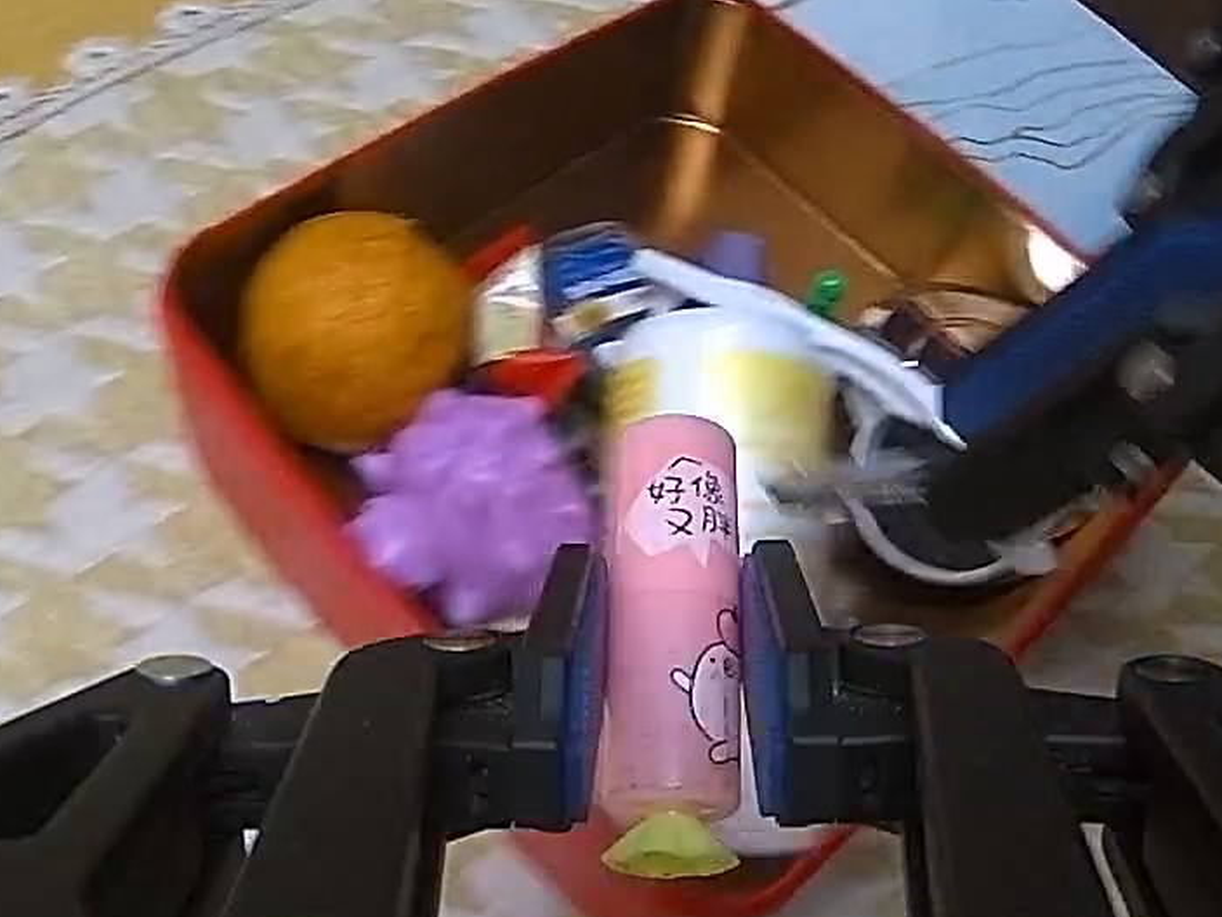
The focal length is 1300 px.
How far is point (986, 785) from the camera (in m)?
0.082
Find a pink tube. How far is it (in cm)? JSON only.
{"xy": [677, 469], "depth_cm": 16.9}
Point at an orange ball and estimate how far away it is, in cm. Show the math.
Position in the image: (349, 311)
Opposite edges: (273, 243), (420, 401)
Span in pixels = sqrt((420 - 273)**2 + (401 - 243)**2) = 216 px
Actual span ~ 4.9 cm
Distance = focal length * actual span / span in pixels = 1300 * 4.9 / 216 = 29.5 cm
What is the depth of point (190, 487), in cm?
30.4
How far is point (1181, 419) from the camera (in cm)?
14.4
